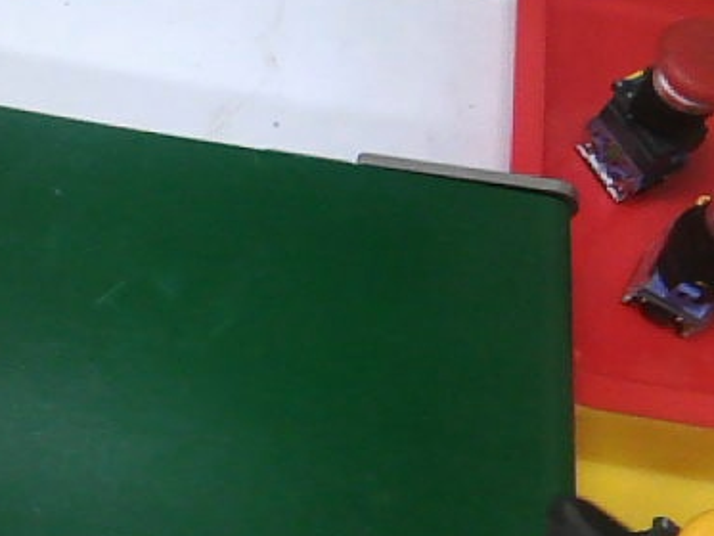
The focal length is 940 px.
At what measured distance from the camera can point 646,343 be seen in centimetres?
40.1

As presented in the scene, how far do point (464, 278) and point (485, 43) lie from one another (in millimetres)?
176

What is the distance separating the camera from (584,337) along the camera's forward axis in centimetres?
39.7

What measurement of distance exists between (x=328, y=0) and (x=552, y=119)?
0.384ft

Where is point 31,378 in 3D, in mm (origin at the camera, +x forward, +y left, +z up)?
(278, 99, -33)

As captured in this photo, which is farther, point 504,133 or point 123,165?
point 504,133

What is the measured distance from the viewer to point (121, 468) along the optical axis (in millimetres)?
272

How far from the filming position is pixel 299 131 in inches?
16.48

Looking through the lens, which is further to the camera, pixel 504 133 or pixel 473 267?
pixel 504 133

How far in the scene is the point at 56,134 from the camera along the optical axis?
0.314 metres

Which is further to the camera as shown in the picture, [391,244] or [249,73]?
[249,73]

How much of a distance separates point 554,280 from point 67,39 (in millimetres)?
238

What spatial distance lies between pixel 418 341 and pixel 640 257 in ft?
0.491

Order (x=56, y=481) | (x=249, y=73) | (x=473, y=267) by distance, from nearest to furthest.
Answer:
1. (x=56, y=481)
2. (x=473, y=267)
3. (x=249, y=73)

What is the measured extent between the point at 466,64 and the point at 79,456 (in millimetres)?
268

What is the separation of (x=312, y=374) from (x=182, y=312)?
1.81 inches

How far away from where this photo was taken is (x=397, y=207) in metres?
0.328

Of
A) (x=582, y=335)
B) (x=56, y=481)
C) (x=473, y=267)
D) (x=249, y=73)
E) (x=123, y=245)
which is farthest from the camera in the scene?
(x=249, y=73)

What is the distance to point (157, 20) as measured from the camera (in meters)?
0.429

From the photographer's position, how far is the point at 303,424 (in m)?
0.290

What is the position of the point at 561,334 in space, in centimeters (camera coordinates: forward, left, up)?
(32.1, -6.7, -2.2)

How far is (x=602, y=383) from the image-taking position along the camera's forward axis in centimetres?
35.8

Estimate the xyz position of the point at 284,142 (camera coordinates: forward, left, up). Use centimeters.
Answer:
(41.5, 3.2, 5.5)
